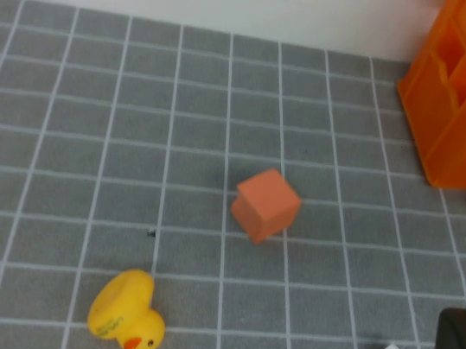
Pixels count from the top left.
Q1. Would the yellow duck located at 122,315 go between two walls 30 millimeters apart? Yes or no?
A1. No

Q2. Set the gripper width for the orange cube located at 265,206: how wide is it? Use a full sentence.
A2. The width of the orange cube located at 265,206 is 50 millimeters.

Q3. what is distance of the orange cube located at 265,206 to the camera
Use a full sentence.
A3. The camera is separated from the orange cube located at 265,206 by 382 millimeters.

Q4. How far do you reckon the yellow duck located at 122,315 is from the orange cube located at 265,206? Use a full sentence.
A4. Between the yellow duck located at 122,315 and the orange cube located at 265,206, the distance is 127 millimeters.

